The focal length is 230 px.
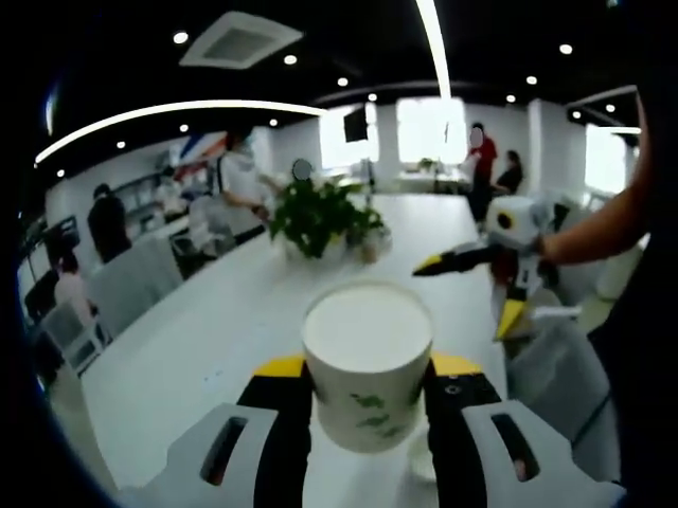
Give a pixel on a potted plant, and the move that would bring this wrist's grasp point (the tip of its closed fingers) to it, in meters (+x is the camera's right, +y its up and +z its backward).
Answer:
(317, 216), offset (-0.131, 0.184, -0.541)

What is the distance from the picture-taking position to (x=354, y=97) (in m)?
4.54

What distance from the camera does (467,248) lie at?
0.30 m

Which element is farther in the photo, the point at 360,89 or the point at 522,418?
the point at 360,89

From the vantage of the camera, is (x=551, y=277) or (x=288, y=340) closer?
(x=551, y=277)

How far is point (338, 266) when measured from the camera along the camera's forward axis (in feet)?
2.69

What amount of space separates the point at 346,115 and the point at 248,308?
2.11 metres

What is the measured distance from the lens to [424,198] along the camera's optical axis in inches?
69.03

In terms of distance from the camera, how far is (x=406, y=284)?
67.8cm

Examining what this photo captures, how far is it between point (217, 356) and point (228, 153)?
1333mm

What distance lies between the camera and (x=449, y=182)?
111.76 inches

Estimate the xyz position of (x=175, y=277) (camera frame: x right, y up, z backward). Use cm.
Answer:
(-218.9, -20.3, -198.0)

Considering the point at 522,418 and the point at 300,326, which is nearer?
the point at 522,418

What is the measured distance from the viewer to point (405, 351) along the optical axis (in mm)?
71

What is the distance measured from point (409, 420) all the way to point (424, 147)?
547.9cm

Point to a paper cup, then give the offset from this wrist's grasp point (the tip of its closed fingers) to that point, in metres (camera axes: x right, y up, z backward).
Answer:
(368, 360), offset (0.005, 0.018, 0.056)

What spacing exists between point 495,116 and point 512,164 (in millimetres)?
2669

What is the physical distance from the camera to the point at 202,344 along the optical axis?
1.559ft

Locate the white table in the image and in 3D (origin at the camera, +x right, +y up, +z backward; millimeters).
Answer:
(213, 339), at (-407, -216, -496)

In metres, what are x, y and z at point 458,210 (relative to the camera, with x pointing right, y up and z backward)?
(0.646, 0.337, -1.389)
